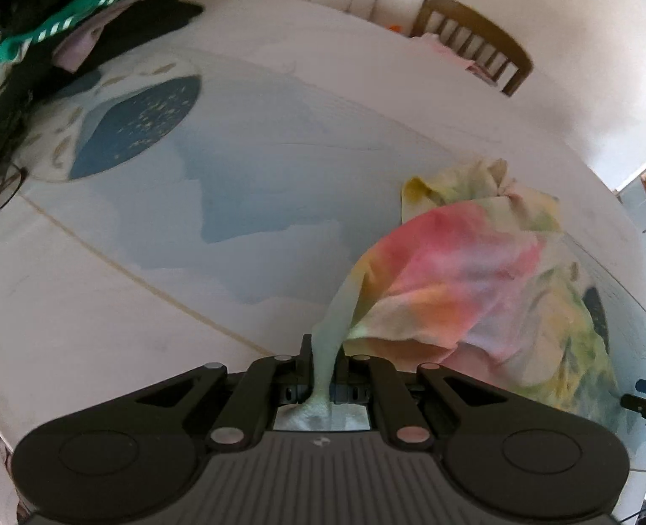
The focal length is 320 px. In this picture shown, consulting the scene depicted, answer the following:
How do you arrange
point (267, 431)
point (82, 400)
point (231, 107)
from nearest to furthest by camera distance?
1. point (267, 431)
2. point (82, 400)
3. point (231, 107)

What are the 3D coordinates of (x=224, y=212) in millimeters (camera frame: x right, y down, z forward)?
(-74, -37, 228)

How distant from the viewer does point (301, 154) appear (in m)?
0.269

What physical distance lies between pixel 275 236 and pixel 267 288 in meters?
0.041

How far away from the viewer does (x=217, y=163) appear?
247 millimetres

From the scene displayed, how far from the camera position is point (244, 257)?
0.712 ft

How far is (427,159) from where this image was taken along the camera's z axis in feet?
0.996

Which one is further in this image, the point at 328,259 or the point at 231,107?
the point at 231,107

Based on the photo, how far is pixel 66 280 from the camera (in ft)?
0.583

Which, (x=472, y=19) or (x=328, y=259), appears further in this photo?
(x=472, y=19)

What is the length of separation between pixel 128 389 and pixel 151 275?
8.0 centimetres

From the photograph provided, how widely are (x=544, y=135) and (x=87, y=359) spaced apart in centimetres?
68.2

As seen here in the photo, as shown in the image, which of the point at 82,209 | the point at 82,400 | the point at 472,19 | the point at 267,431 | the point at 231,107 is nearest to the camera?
the point at 267,431

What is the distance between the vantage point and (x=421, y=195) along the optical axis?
25.8 cm

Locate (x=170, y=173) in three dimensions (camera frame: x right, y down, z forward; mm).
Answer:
(-127, -75, 234)

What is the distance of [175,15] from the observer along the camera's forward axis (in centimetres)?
34.1

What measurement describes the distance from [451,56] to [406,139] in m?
0.815

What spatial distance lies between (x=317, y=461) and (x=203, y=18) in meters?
0.575

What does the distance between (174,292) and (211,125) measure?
0.541 ft

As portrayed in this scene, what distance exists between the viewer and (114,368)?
0.164 m

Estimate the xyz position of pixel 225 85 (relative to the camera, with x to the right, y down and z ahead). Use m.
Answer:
(-0.106, -0.195, 0.296)

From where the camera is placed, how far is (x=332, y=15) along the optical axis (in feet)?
1.468
